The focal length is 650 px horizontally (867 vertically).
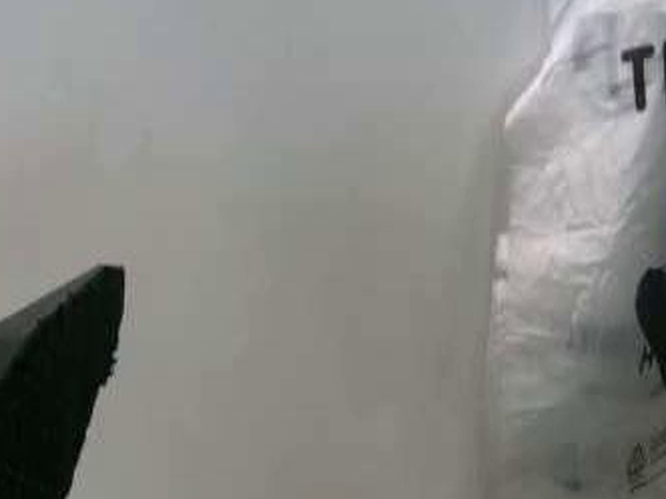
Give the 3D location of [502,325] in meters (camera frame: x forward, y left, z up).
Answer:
(0.431, -0.113, -0.038)

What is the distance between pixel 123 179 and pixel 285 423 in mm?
182

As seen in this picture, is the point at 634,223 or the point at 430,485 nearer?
the point at 634,223

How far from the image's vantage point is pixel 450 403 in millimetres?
491

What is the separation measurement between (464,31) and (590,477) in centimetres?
23.7

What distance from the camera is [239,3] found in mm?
427

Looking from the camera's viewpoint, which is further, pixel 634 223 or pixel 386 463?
pixel 386 463

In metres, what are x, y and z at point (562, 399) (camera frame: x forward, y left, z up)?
(0.418, -0.149, -0.073)

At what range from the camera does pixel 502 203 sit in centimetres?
43.5

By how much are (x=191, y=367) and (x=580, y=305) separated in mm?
278

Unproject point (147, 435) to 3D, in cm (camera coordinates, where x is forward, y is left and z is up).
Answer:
(50.2, 14.5, -11.0)

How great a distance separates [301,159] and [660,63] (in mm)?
228

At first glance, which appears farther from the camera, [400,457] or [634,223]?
[400,457]

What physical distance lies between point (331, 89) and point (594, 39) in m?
0.166

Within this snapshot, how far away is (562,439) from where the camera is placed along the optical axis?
421 millimetres

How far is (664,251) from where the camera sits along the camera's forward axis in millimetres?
407

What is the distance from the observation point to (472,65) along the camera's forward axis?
1.423 feet

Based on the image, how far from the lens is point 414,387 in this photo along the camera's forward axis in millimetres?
488

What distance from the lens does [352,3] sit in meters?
0.426

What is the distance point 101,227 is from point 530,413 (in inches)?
12.32

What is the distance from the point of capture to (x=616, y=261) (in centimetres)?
40.5
